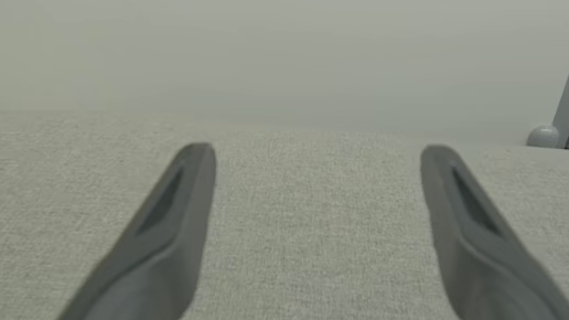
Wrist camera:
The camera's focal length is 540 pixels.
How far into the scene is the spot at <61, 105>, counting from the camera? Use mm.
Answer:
I'd say 790 mm.
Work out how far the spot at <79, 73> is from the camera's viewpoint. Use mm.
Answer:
It's 758 mm away.
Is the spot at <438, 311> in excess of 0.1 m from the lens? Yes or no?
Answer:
Yes
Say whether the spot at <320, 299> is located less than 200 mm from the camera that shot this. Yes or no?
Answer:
No
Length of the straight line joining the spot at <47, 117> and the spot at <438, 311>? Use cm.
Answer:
Best guess: 33.0 cm.
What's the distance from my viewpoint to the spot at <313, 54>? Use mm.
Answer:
Around 693 mm.
